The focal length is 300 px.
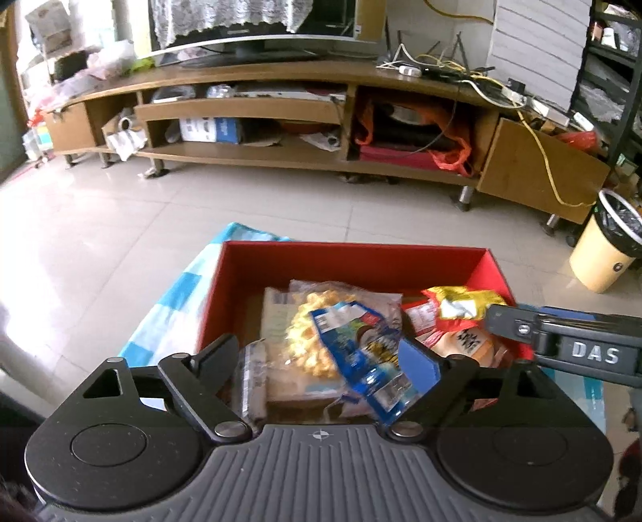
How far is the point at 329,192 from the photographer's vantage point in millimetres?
922

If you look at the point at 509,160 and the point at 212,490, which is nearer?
the point at 212,490

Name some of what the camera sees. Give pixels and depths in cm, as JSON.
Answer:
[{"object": "red box", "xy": [353, 261], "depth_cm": 29.7}]

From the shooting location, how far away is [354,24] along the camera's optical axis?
662mm

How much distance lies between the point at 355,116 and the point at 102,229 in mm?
873

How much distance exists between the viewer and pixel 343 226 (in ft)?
2.697

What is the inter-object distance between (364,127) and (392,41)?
0.441m

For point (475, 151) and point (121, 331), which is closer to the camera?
point (121, 331)

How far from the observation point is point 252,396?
19.4cm

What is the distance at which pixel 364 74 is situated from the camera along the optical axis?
2.091 feet

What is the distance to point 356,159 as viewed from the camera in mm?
824

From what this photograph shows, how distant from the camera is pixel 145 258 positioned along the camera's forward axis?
0.722 metres

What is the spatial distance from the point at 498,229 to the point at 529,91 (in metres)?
0.558

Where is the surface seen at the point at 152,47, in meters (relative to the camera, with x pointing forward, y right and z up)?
(0.748, -0.627, 0.837)

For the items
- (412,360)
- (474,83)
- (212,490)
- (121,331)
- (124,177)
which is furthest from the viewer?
(124,177)

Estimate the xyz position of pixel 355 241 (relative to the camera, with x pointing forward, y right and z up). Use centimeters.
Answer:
(78.4, 9.1, 8.1)

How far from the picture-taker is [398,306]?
0.294m

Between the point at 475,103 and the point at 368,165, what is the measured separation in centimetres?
36.1
